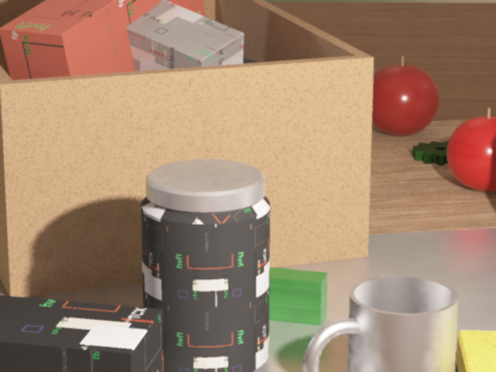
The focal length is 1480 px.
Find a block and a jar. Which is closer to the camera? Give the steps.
Block: at (297, 296), depth ≈ 109.4 cm
Jar: at (208, 263), depth ≈ 96.8 cm
Compare the depths: 96.8 < 109.4
Closer to the camera: jar
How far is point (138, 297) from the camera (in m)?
1.150
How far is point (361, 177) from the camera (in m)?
1.214
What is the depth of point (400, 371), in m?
0.911
